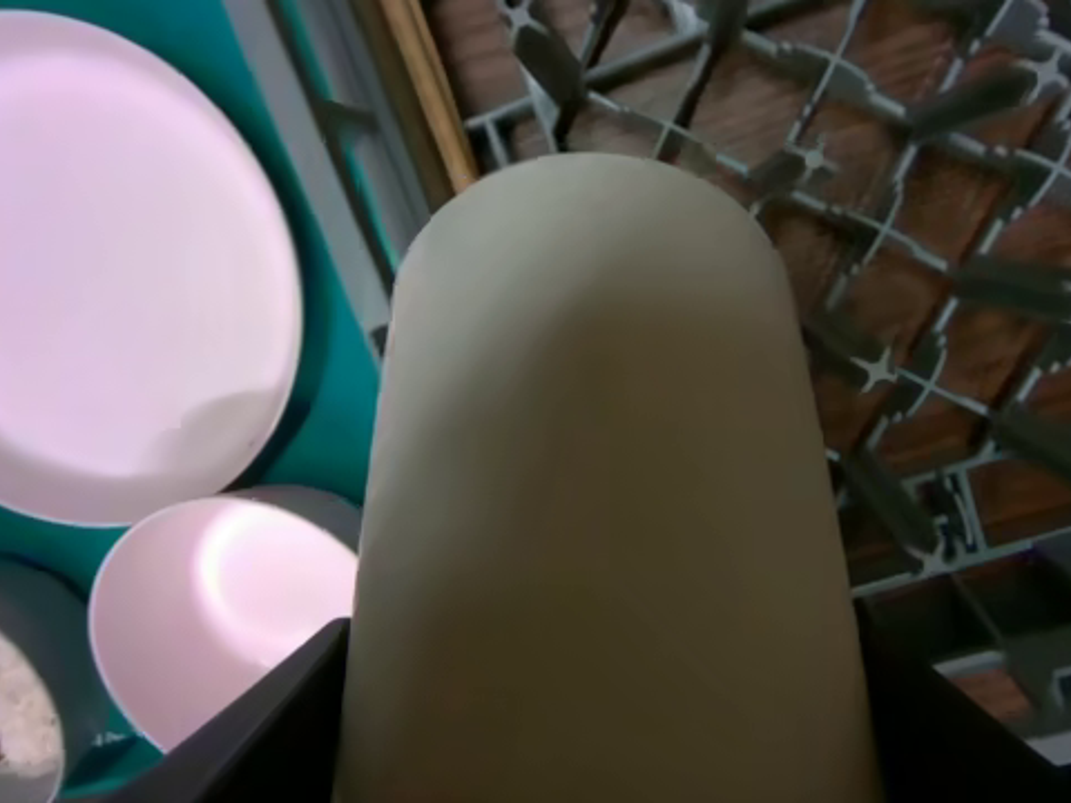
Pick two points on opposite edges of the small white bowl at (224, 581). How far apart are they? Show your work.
True span ≈ 11.0 cm
Edge pixels: (103, 675), (337, 497)
Apparent span = sqrt((337 - 103)^2 + (675 - 497)^2) = 294 px
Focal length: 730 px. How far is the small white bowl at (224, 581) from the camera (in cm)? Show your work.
Distance = focal length * true span / apparent span = 730 * 11.0 / 294 = 27.3 cm
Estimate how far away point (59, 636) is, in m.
0.290
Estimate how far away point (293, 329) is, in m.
0.275
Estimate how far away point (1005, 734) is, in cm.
6.5
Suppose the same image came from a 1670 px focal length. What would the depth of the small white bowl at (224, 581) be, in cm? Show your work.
Distance = focal length * true span / apparent span = 1670 * 11.0 / 294 = 62.5 cm
